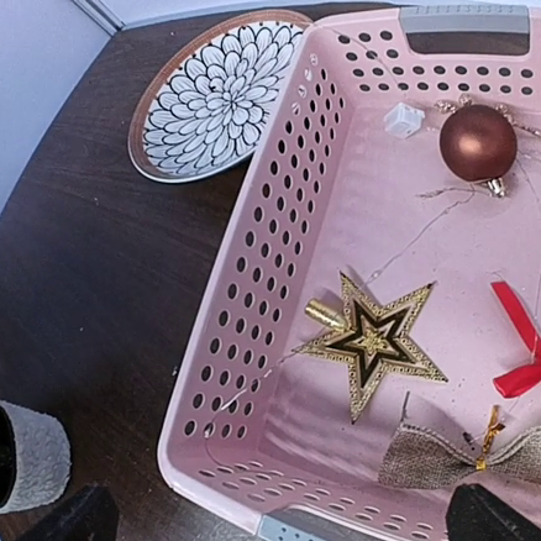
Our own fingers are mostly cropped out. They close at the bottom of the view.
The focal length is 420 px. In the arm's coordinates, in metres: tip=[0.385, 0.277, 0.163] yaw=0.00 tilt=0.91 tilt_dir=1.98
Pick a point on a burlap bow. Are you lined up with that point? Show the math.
Burlap bow: at (421, 462)
Where the gripper would land, going straight down: (397, 480)
Gap right in the image ≈ 0.014 m
Gap up in the image ≈ 0.009 m
Image right, in the arm's axes = (cos(yaw), sin(yaw)) = (cos(0.00), sin(0.00)) = (1.000, 0.000)
Image up, in the arm's axes = (-sin(yaw), cos(yaw)) = (0.000, 1.000)
Move = gap right × image right + gap up × image up = 0.014 × (1.000, 0.000) + 0.009 × (0.000, 1.000) = (0.014, 0.009) m
Goal = tip + move = (0.385, 0.277) + (0.014, 0.009) = (0.399, 0.286) m
Distance to move = √(0.014² + 0.009²) = 0.017 m
Lined up (within 0.02 m)? 0.017 < 0.02, so yes
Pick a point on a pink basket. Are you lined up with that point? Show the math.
Pink basket: at (260, 444)
Where the gripper would land, going straight down: (397, 480)
Gap right in the image ≈ -0.088 m
Gap up in the image ≈ 0.026 m
Image right, in the arm's axes = (cos(yaw), sin(yaw)) = (cos(0.00), sin(0.00)) = (1.000, 0.000)
Image up, in the arm's axes = (-sin(yaw), cos(yaw)) = (0.000, 1.000)
Move = gap right × image right + gap up × image up = -0.088 × (1.000, 0.000) + 0.026 × (0.000, 1.000) = (-0.088, 0.026) m
Goal = tip + move = (0.385, 0.277) + (-0.088, 0.026) = (0.297, 0.303) m
Distance to move = √((-0.088)² + 0.026²) = 0.092 m
Lined up (within 0.02 m)? 0.092 ≥ 0.02, so no
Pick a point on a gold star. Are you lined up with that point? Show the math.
Gold star: at (369, 339)
Where the gripper would land, going straight down: (397, 480)
Gap right in the image ≈ -0.011 m
Gap up in the image ≈ 0.084 m
Image right, in the arm's axes = (cos(yaw), sin(yaw)) = (cos(0.00), sin(0.00)) = (1.000, 0.000)
Image up, in the arm's axes = (-sin(yaw), cos(yaw)) = (0.000, 1.000)
Move = gap right × image right + gap up × image up = -0.011 × (1.000, 0.000) + 0.084 × (0.000, 1.000) = (-0.011, 0.084) m
Goal = tip + move = (0.385, 0.277) + (-0.011, 0.084) = (0.374, 0.361) m
Distance to move = √((-0.011)² + 0.084²) = 0.085 m
Lined up (within 0.02 m)? 0.085 ≥ 0.02, so no
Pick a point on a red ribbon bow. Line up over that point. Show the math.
Red ribbon bow: at (514, 383)
Where the gripper would land, going straight down: (397, 480)
Gap right in the image ≈ 0.068 m
Gap up in the image ≈ 0.044 m
Image right, in the arm's axes = (cos(yaw), sin(yaw)) = (cos(0.00), sin(0.00)) = (1.000, 0.000)
Image up, in the arm's axes = (-sin(yaw), cos(yaw)) = (0.000, 1.000)
Move = gap right × image right + gap up × image up = 0.068 × (1.000, 0.000) + 0.044 × (0.000, 1.000) = (0.068, 0.044) m
Goal = tip + move = (0.385, 0.277) + (0.068, 0.044) = (0.453, 0.321) m
Distance to move = √(0.068² + 0.044²) = 0.081 m
Lined up before the move (within 0.02 m)? 0.081 ≥ 0.02, so no
